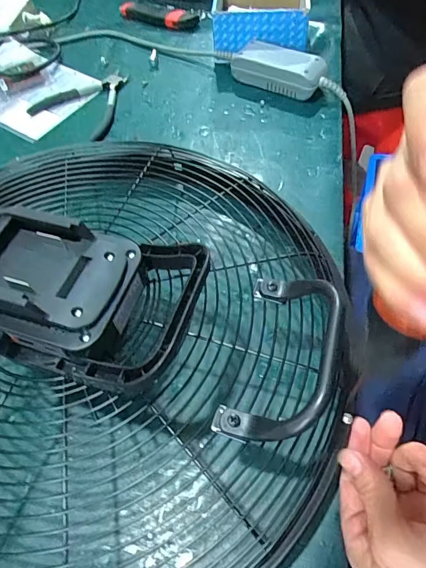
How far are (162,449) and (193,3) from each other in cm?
76.8

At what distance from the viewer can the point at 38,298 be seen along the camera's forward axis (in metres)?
0.26

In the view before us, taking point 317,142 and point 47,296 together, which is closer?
point 47,296

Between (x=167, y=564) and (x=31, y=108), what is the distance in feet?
1.84

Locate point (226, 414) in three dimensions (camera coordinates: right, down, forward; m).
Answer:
(0.008, 0.080, 0.249)

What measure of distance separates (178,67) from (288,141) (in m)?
0.23

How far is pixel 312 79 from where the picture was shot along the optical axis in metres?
0.52

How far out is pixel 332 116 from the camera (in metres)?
0.52

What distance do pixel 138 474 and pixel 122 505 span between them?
2.3cm

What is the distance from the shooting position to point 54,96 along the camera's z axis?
570mm

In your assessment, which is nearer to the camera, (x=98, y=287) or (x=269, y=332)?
(x=98, y=287)

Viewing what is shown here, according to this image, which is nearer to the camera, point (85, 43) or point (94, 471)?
point (94, 471)

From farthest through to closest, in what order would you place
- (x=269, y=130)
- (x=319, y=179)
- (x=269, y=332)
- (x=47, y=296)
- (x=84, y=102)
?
(x=84, y=102), (x=269, y=130), (x=319, y=179), (x=269, y=332), (x=47, y=296)

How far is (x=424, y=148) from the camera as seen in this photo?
0.509ft

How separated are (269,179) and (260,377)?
0.772 feet

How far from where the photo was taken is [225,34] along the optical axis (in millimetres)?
566

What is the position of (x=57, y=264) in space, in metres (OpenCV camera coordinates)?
(-0.107, -0.013, 0.279)

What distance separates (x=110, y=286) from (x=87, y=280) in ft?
0.05

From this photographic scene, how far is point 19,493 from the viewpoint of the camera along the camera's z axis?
0.957ft

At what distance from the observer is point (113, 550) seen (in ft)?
0.91

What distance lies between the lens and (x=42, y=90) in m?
0.59

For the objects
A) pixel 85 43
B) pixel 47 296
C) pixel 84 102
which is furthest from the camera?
pixel 85 43

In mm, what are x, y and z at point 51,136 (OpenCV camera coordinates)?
(-209, -191, 527)
